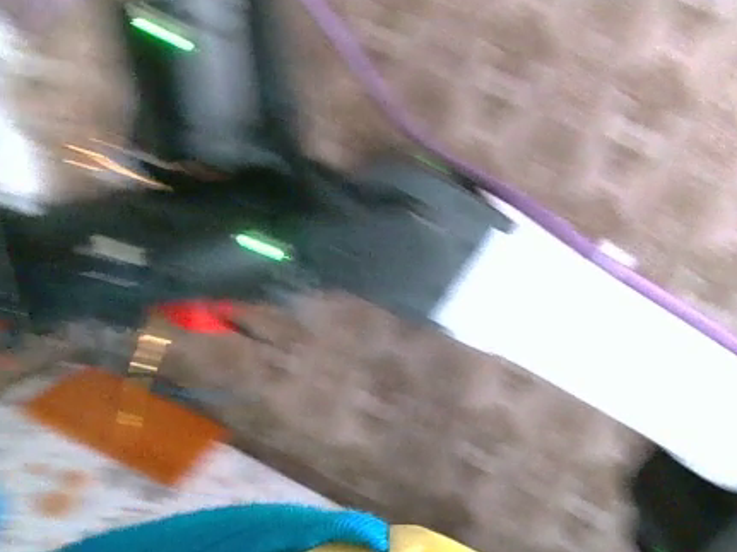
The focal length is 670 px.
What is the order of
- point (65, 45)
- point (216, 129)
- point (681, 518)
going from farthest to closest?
point (65, 45)
point (681, 518)
point (216, 129)

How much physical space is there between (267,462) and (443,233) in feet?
2.145

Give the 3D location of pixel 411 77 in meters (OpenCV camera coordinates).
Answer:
(0.046, -0.211, 0.726)

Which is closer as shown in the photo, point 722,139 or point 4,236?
point 4,236

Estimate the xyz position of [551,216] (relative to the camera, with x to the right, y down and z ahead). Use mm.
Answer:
(195, -63, 715)

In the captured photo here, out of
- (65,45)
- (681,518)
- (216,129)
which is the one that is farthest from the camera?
(65,45)

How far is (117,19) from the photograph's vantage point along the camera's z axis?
0.239 meters

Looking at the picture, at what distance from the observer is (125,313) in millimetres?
268

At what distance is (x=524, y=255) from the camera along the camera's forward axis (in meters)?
0.273

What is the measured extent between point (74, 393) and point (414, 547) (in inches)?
32.65

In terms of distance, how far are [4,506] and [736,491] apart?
0.645 meters

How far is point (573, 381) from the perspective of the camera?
0.302m

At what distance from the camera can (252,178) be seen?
272 millimetres

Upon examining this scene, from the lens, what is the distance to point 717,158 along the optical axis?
0.653 meters

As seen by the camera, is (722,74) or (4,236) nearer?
(4,236)

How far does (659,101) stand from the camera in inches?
25.86

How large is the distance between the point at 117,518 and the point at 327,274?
0.548 metres

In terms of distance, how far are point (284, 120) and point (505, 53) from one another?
49.5 centimetres

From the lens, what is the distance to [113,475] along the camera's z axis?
73.1 centimetres

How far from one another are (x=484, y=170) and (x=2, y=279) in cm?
55.7

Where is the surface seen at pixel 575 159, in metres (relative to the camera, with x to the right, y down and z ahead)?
(0.214, -0.119, 0.694)

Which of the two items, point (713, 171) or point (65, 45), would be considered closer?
point (713, 171)

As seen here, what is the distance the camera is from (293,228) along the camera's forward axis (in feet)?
0.849
